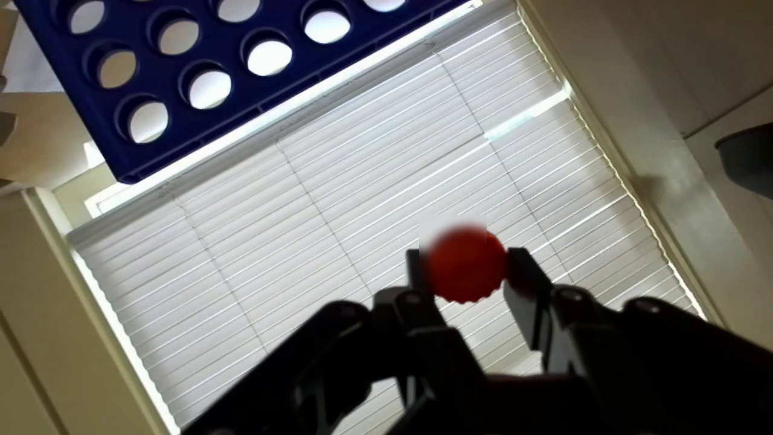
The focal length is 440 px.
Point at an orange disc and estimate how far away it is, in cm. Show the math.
Location: (464, 264)
Edge pixels: (426, 264), (505, 264)
Span in pixels = 505 − 426 = 79 px
Physical span ≈ 2.8 cm
Depth = focal length × physical span ÷ span in pixels = 440 × 2.8 ÷ 79 = 15.6 cm
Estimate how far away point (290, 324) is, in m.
0.736
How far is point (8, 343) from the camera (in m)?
0.682
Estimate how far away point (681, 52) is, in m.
0.806
